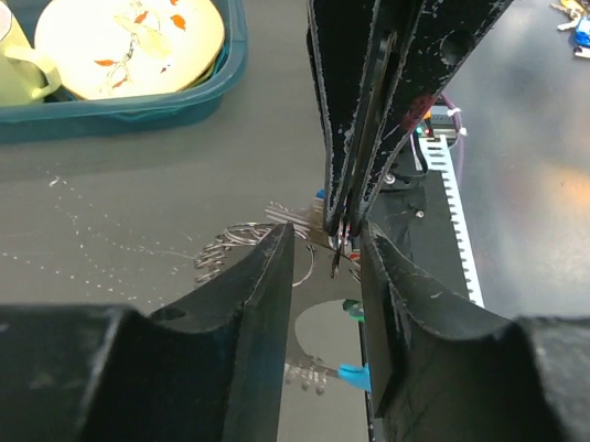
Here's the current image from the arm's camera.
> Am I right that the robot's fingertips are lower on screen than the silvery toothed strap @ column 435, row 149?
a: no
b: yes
b
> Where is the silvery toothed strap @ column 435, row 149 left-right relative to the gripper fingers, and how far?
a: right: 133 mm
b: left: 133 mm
a
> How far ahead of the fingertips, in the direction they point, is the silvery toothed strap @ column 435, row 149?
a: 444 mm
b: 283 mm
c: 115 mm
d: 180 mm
b
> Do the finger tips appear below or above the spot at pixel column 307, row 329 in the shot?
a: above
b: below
a
